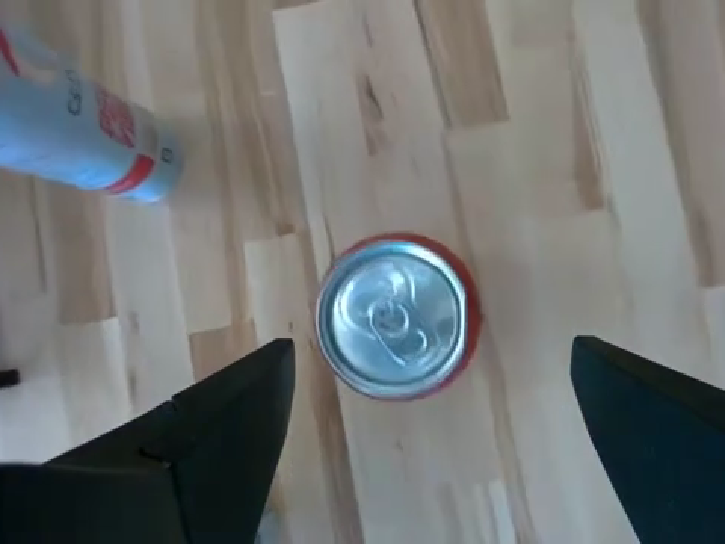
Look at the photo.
Please tell me whether the surface at (121,139) or the surface at (333,32) is farther from the camera.
The surface at (333,32).

Please report the distance between the lens and the surface at (417,367). Use centimetres.
17 cm.

Determine whether the surface at (465,484) or the surface at (8,336) is closer to the camera.
The surface at (465,484).

How far apart are the surface at (8,336) and the surface at (417,367) in real space, point to point in centimetres?
30 cm.

